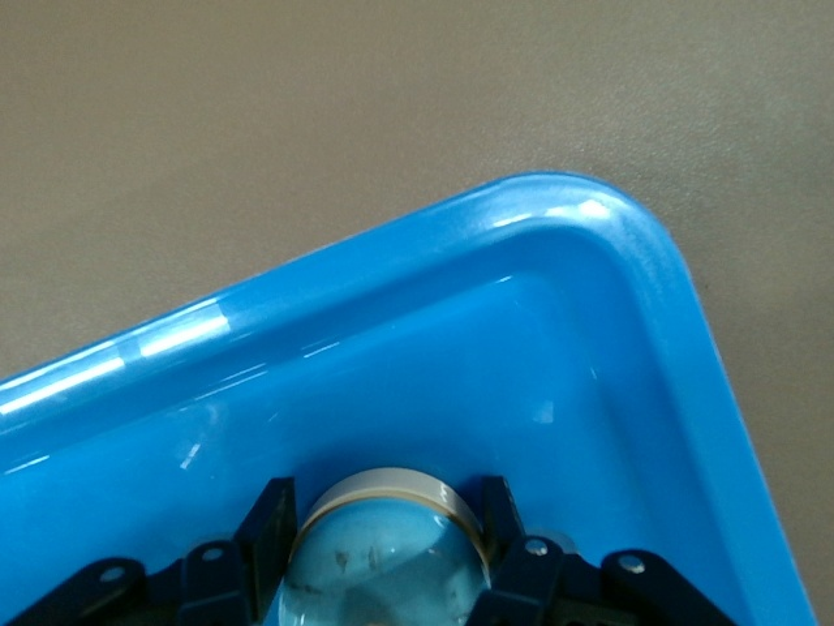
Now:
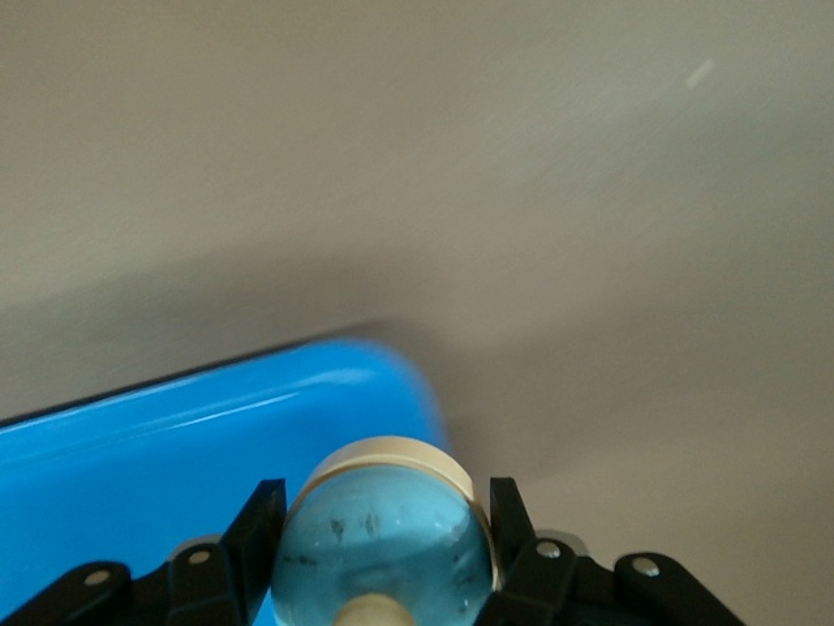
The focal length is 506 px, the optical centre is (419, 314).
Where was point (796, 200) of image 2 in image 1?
out of view
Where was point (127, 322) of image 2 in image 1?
[222, 224]
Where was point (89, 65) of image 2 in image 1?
out of view
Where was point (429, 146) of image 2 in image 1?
out of view
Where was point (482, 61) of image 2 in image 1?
out of view
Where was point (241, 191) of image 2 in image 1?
[364, 21]
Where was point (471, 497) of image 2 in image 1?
moved
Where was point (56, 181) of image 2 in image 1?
[128, 46]
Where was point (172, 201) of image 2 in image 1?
[274, 49]
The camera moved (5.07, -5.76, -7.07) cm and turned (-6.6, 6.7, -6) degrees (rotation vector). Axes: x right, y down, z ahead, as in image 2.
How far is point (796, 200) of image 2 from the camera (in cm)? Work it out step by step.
Same point in image 1: out of view, so can't triangulate
Depth by eye ≈ 22.4 cm
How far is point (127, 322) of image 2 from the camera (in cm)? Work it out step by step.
Same point in image 1: (222, 224)
Lens distortion: small
With the camera's turn undone = (222, 224) rotated by (6.6, -6.7, 6) degrees = (158, 130)
Shift in y = 130 - 322 = -192 px
Pixels from centre = 130 - 314 = -184 px
Depth = (focal length · move down - pixels from centre · move ahead) / shift = (506 · (-5.76) - (-184) · (-7.07)) / (-192) = (-2914.56 - 1300.88) / (-192) = -4215.44 / (-192) = 22.0 cm
